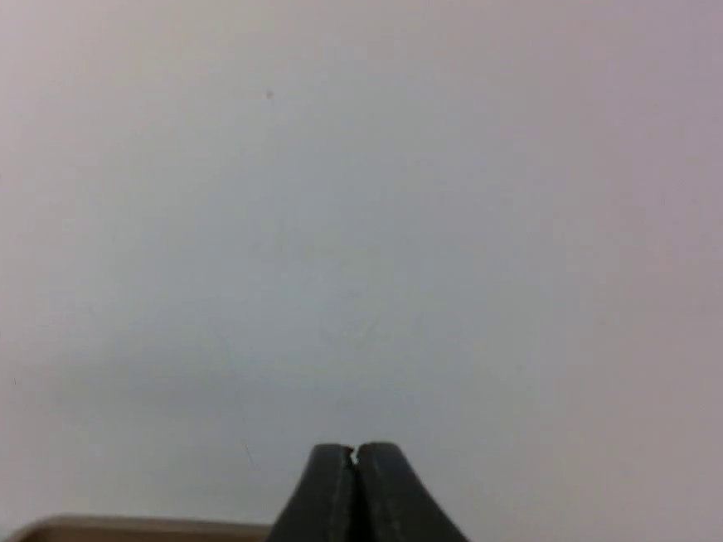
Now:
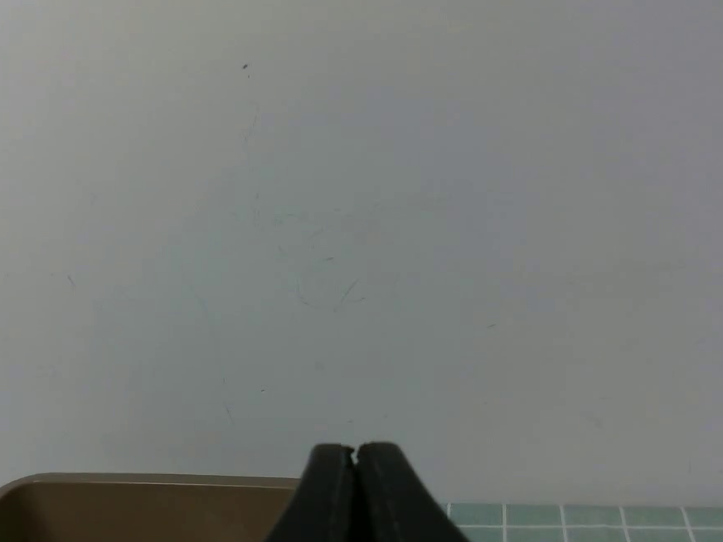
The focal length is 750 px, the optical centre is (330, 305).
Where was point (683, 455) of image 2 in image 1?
[717, 509]
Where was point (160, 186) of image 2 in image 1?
[185, 228]
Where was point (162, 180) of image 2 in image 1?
[188, 222]
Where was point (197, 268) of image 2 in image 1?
[221, 310]
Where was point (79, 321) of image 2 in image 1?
[101, 361]
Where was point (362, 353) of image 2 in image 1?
[386, 398]
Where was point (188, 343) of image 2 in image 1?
[210, 384]
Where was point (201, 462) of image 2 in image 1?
[221, 504]
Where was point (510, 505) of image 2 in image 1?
out of view
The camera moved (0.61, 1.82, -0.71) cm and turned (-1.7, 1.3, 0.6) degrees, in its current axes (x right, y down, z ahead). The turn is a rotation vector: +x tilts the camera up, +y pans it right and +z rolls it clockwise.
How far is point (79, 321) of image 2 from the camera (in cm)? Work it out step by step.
Match in image 1: (101, 361)
Lens distortion: small
Corrected for the turn = (101, 361) rotated by (1.7, -1.3, -0.6) degrees = (83, 341)
Shift in y = 341 - 321 = 20 px
Pixels from centre = 341 - 305 = 36 px
Depth = (focal length * move down - pixels from centre * move ahead) / shift = (750 * 1.82 - 36 * (-0.71)) / 20 = (1365 - (-25.56)) / 20 = 1390.56 / 20 = 69.5 cm
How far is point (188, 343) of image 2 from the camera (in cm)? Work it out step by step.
Match in image 1: (210, 384)
Lens distortion: small
Corrected for the turn = (210, 384) rotated by (1.7, -1.3, -0.6) degrees = (194, 363)
Shift in y = 363 - 343 = 20 px
Pixels from centre = 363 - 305 = 58 px
Depth = (focal length * move down - pixels from centre * move ahead) / shift = (750 * 1.82 - 58 * (-0.71)) / 20 = (1365 - (-41.18)) / 20 = 1406.18 / 20 = 70.3 cm
